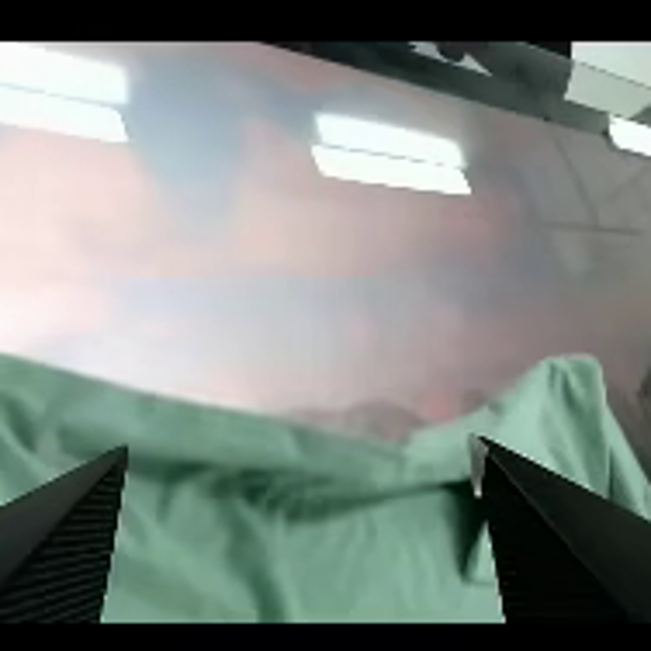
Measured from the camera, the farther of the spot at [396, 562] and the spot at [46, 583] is the spot at [396, 562].
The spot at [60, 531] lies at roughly 11 cm from the camera.
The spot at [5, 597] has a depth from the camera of 9 cm.
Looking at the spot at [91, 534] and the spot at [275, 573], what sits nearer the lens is the spot at [91, 534].
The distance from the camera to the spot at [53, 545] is 11 cm.
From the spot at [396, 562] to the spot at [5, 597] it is 34 cm.
